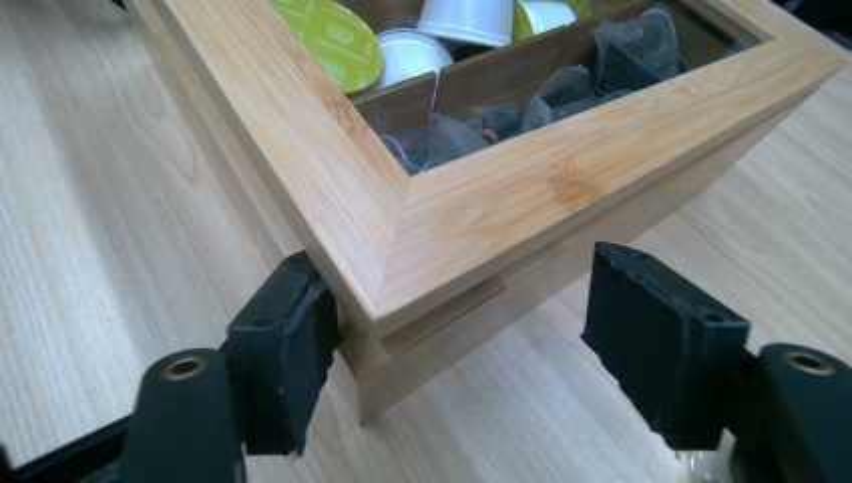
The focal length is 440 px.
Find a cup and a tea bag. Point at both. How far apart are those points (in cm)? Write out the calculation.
Cup: at (469, 21), depth ~ 19.2 cm
Tea bag: at (637, 43), depth ~ 19.0 cm
Difference across the image ~ 7.4 cm
Depth difference = 19.2 - 19.0 = 0.2 cm
Total distance = sqrt(difference across the image**2 + depth difference**2) = sqrt(7.4**2 + 0.2**2) = 7.4 cm
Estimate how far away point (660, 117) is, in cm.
11.9
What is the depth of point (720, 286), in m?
0.218
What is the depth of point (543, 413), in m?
0.175
